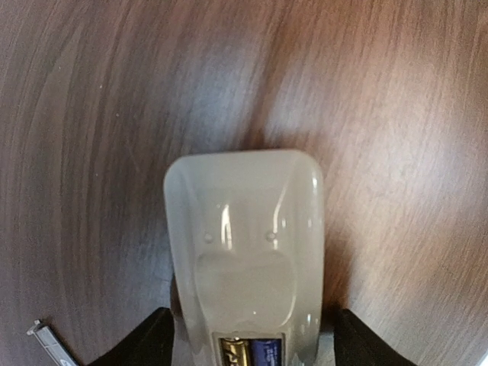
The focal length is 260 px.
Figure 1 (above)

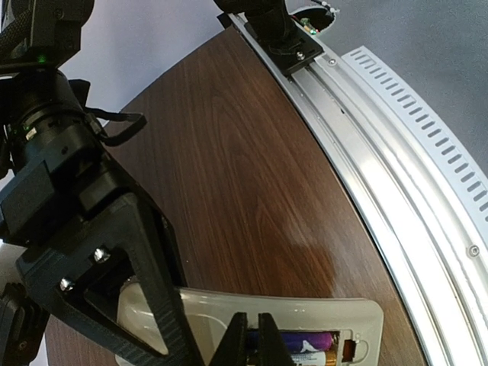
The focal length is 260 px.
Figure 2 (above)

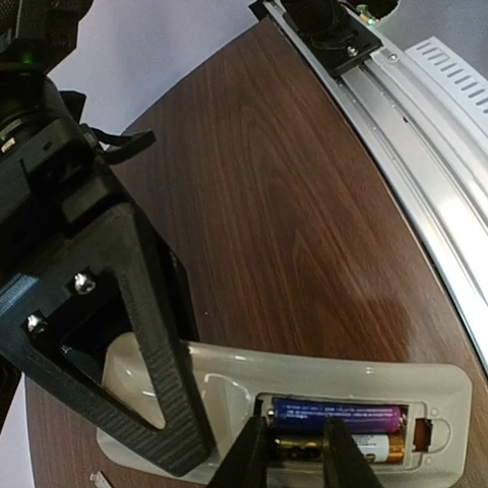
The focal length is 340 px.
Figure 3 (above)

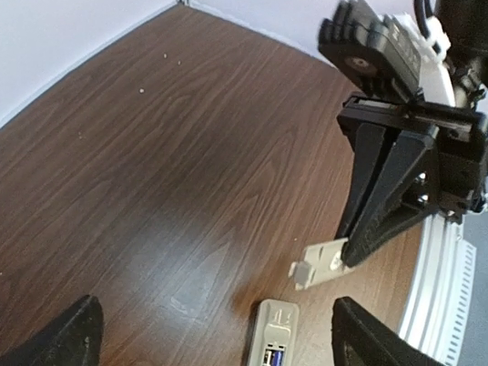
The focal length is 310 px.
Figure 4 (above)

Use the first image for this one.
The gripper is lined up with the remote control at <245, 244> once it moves 0.2 centimetres to the left and 4.5 centimetres up.
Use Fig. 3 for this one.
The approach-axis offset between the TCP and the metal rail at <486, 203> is 15.2 centimetres.
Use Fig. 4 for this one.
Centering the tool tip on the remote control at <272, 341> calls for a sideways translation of 6.3 centimetres to the right.
